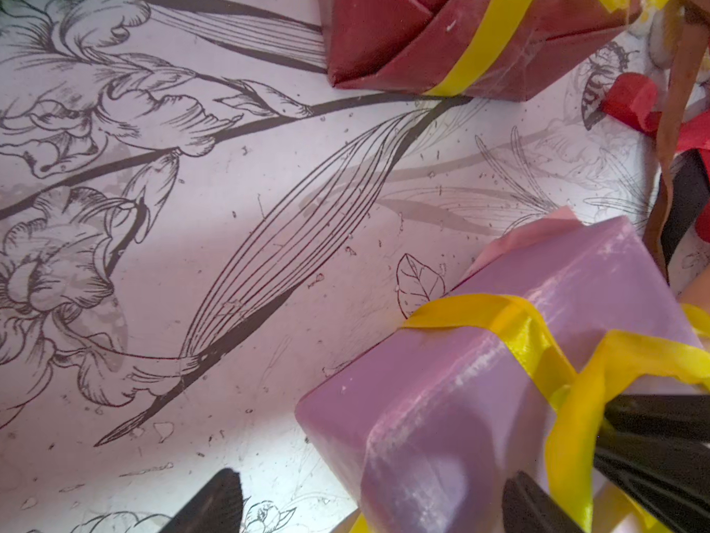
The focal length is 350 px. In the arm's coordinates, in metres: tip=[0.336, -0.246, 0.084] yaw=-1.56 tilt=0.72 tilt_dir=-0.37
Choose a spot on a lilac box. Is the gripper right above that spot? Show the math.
Lilac box: pixel (431, 419)
Spot straight below the gripper: (375, 490)
Gap right in the picture: about 0.014 m
Gap up in the picture: about 0.017 m
Picture right, in the arm's axes = (cos(yaw), sin(yaw)) = (cos(-1.56), sin(-1.56)) = (0.011, -1.000)
Picture up, in the arm's axes = (-sin(yaw), cos(yaw)) = (1.000, 0.011)
Move = gap right * picture right + gap up * picture up = 0.014 * (0.011, -1.000) + 0.017 * (1.000, 0.011) = (0.017, -0.014) m
Goal = tip + move = (0.336, -0.246) + (0.017, -0.014) = (0.353, -0.260) m
Length of the move = sqrt(0.017^2 + (-0.014)^2) = 0.022 m
Lined up (within 0.02 m)? 0.022 >= 0.02, so no
